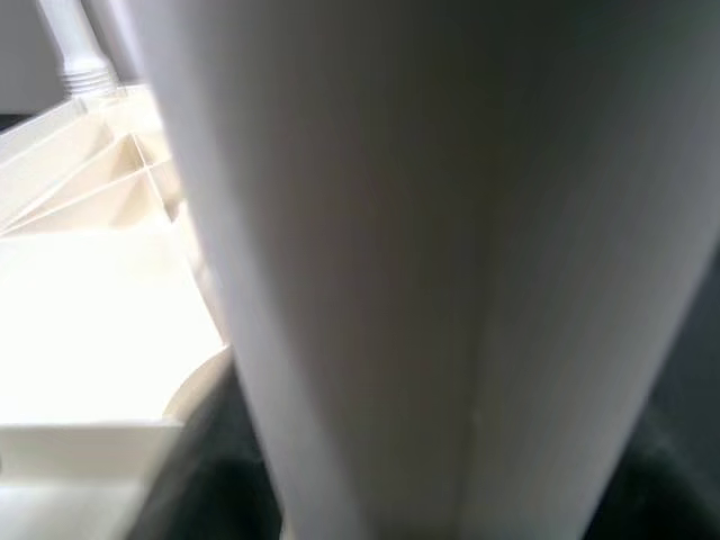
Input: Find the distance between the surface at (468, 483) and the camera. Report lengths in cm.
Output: 6.5
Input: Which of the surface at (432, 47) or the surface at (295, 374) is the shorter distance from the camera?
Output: surface at (432, 47)
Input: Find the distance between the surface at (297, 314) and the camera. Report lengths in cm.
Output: 5.7
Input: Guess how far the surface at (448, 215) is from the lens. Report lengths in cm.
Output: 4.7
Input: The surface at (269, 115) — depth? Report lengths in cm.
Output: 4.8
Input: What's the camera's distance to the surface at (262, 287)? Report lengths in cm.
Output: 5.7
